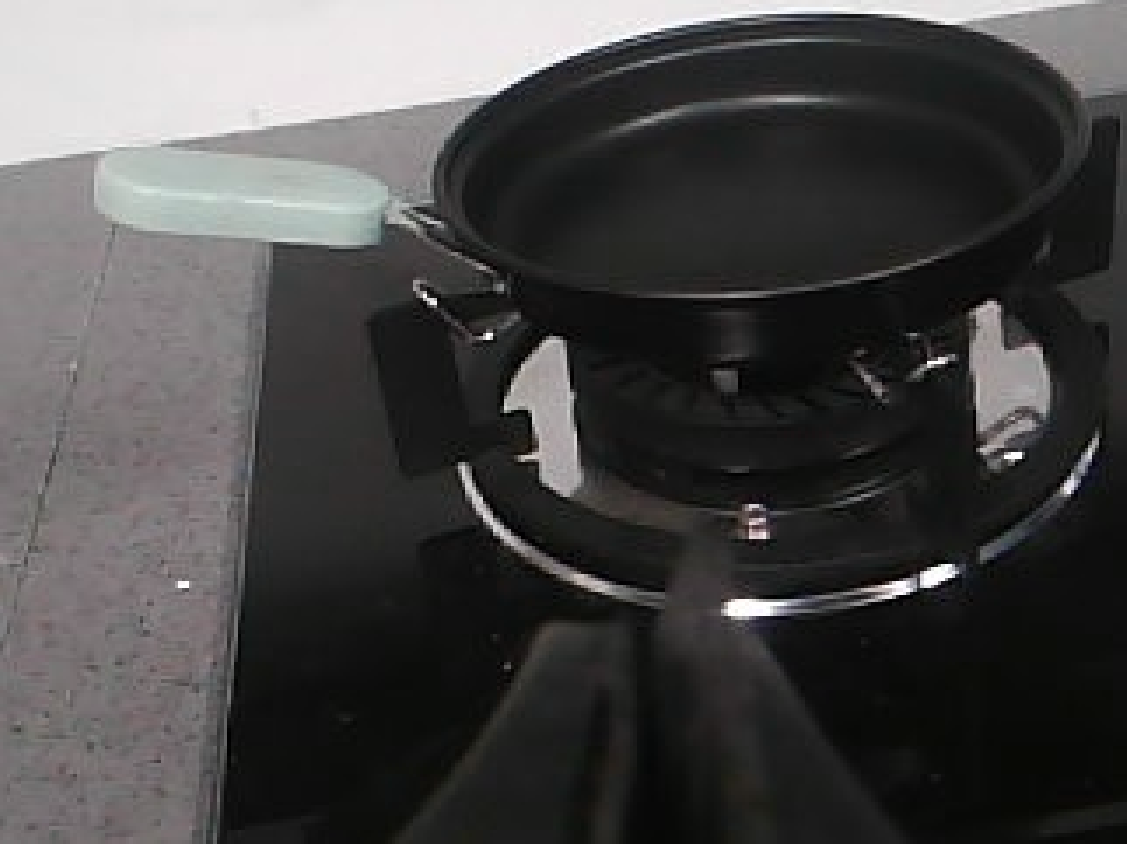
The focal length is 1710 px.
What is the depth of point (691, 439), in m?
0.427
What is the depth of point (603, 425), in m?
0.446
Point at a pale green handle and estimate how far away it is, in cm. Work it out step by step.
Pixel: (169, 190)
Edge pixels: (94, 182), (387, 210)
Span in the image = sqrt((387 - 94)**2 + (210 - 182)**2) = 294 px
Real span ~ 6.3 cm
Distance from the camera = focal length * real span / span in the image = 1710 * 6.3 / 294 = 36.6 cm
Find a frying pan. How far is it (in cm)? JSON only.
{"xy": [747, 190], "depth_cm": 47.6}
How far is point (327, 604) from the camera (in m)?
0.434
